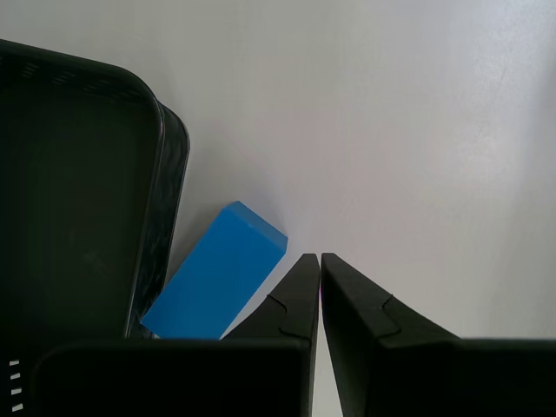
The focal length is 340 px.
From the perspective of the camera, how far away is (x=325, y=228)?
0.707ft

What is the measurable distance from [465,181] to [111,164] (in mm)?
222

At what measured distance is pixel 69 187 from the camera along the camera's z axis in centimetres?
21.8

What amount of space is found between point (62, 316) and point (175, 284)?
0.349 ft

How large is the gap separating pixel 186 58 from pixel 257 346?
0.219 m

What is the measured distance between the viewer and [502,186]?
208mm

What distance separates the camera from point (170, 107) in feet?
0.710

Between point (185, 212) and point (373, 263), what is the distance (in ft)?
0.407

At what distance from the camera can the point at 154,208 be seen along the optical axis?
0.535 ft

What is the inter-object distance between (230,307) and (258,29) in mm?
167

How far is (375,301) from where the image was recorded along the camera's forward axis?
7.0 cm

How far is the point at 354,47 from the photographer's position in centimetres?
20.9

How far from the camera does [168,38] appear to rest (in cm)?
21.5

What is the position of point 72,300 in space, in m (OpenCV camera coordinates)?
(-0.135, 0.061, 0.222)

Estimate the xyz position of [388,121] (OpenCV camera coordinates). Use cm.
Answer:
(6.8, -5.3, 21.0)

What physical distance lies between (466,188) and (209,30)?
7.40 inches

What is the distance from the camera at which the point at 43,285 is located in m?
0.222

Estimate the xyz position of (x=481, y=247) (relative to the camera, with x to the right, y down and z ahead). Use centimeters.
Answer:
(12.7, 2.5, 21.1)
